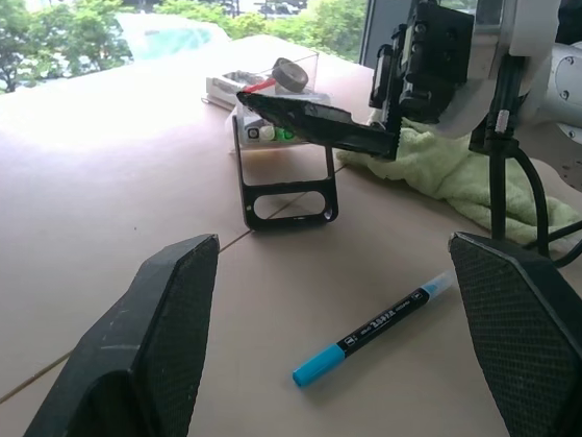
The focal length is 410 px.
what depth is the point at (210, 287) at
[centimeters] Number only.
9

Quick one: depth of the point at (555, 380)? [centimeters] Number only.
6

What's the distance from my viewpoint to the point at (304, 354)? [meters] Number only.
0.24

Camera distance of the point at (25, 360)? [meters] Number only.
0.22

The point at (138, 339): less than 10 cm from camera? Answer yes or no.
yes

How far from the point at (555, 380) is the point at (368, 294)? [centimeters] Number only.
23

